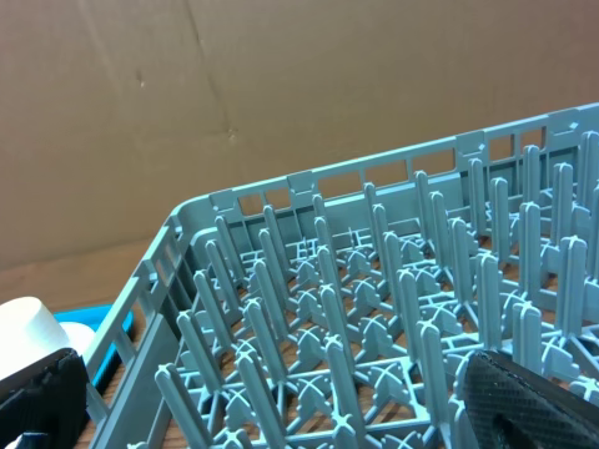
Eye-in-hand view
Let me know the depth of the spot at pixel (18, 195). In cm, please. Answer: 65.5 cm
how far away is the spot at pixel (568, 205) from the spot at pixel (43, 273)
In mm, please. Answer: 738 mm
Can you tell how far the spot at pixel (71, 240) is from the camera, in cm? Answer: 69.0 cm
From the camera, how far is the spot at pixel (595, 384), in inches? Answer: 10.4 in
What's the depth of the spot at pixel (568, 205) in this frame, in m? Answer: 0.357 m
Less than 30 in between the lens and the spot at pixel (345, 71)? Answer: Yes
